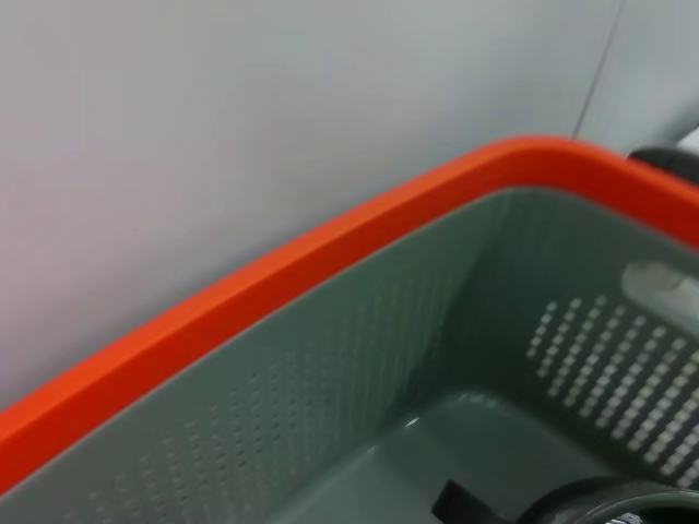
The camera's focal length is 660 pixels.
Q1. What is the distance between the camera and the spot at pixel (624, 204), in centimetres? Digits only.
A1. 30.4

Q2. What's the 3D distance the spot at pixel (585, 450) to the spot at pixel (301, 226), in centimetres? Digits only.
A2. 22.8

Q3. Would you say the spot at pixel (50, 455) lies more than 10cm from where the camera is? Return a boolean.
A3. true

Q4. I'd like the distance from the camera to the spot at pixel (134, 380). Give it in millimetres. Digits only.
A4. 217

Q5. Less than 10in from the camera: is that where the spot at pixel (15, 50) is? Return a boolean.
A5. true

